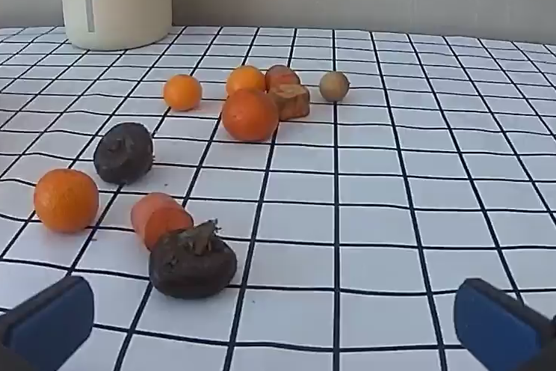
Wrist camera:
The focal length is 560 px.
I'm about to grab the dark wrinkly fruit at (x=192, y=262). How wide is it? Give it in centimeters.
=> 4.3
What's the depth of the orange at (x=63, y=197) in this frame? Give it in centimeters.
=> 30.3
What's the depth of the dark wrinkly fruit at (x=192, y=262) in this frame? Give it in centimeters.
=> 26.6
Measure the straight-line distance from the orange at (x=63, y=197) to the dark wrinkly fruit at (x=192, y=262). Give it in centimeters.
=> 9.3
